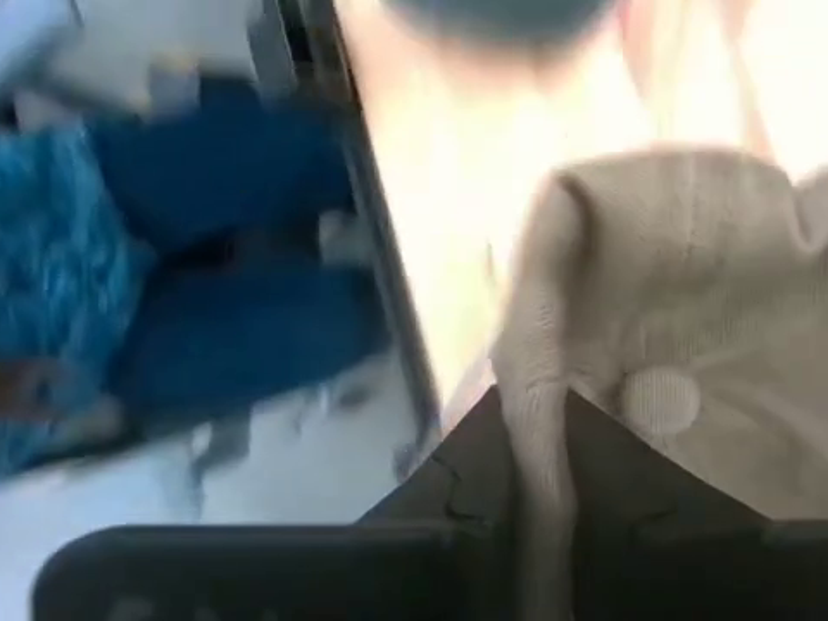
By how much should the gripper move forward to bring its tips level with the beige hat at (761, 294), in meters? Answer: 0.078
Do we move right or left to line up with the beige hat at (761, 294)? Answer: right
